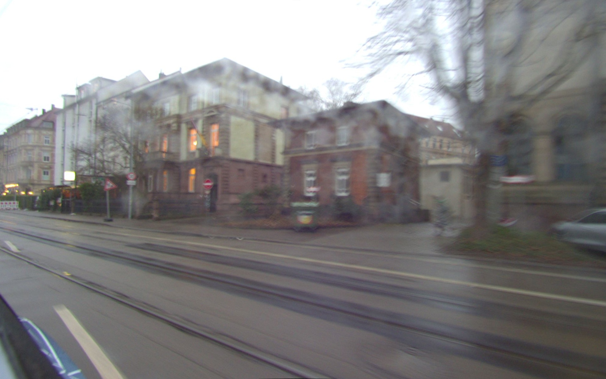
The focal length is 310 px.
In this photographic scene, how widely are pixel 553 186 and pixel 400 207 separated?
23.6 feet

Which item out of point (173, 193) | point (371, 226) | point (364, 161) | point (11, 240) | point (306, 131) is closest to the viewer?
point (11, 240)

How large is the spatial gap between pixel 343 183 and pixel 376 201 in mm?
2662

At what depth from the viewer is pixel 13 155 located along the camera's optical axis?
69.8 m

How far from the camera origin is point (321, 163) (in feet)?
72.1

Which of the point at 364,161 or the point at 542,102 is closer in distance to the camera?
the point at 542,102

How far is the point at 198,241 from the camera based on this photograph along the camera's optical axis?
12.3 metres

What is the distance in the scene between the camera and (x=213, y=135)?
94.4 feet

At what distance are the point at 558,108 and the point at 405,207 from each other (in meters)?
8.67

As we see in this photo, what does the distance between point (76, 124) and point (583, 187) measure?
57.9 meters

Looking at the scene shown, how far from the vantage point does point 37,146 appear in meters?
65.0

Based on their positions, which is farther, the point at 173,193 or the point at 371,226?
the point at 173,193

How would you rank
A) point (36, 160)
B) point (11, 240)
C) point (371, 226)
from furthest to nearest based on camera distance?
point (36, 160)
point (371, 226)
point (11, 240)

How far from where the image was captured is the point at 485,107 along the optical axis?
10.5 m

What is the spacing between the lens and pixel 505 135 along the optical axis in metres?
10.1

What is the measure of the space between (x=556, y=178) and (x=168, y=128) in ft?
101

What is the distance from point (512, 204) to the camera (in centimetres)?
1513

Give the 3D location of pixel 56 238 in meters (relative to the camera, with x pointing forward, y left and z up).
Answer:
(12.52, 9.60, -1.92)

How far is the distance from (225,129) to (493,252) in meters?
22.6

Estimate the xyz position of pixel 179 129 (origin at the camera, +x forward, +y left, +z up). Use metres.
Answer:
(31.22, 11.79, 5.65)

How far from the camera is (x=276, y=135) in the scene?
32575 millimetres

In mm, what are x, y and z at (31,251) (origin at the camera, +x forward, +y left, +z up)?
(9055, 7683, -1751)
